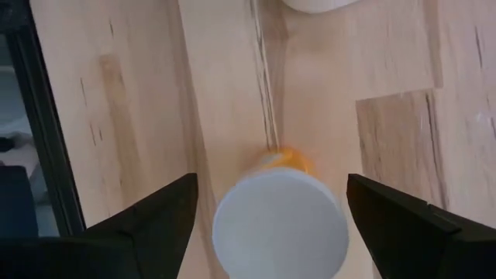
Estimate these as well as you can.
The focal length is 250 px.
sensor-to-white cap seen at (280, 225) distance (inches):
3.0
